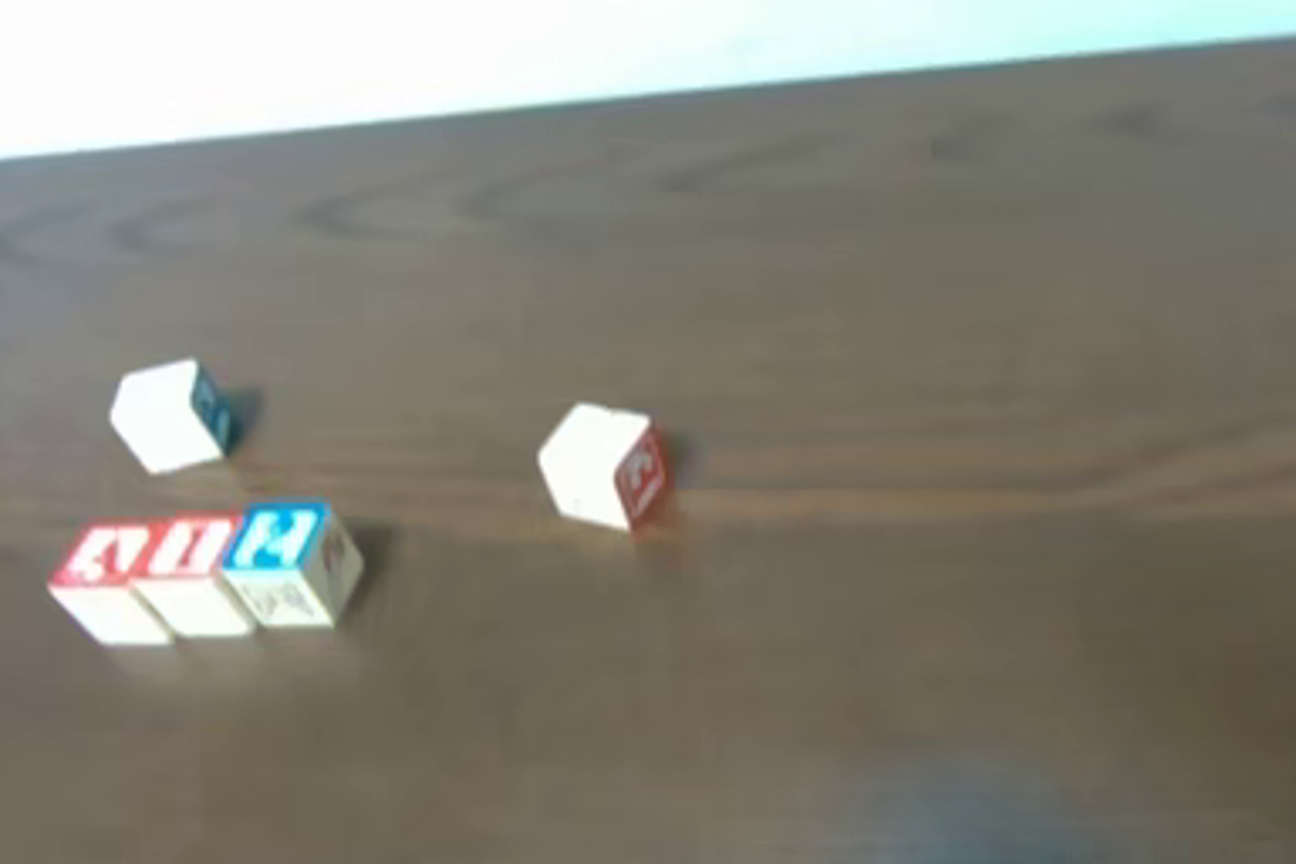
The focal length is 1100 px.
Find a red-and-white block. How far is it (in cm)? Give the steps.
Location: (92, 582)
Edge pixels: (109, 524), (109, 642)
Size in pixels = 642 − 524 = 118 px
Real size ≈ 4.1 cm
Depth = focal length × real size / size in pixels = 1100 × 4.1 / 118 = 38.2 cm
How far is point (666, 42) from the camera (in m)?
0.621
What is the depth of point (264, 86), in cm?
65.2
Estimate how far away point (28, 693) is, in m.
0.373
